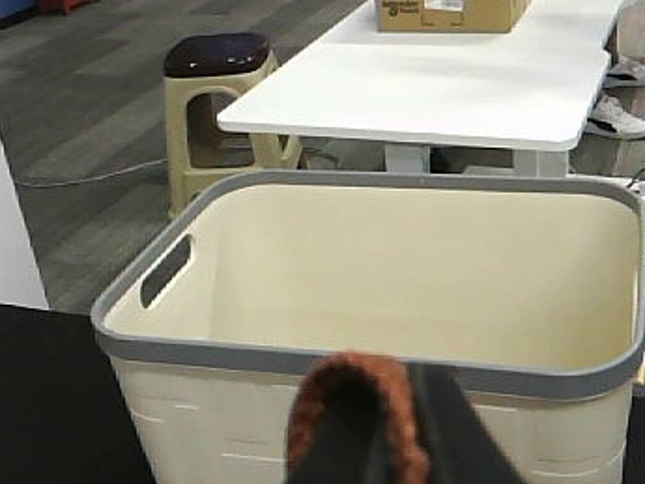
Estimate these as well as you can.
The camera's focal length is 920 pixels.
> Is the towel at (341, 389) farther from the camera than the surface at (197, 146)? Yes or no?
no
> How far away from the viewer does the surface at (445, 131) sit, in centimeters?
around 140.0cm
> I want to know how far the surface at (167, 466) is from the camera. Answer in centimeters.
around 65.8cm
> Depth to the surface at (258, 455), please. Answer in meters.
around 0.618m
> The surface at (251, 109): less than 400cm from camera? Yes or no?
yes
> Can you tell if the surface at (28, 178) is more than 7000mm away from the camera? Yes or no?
no
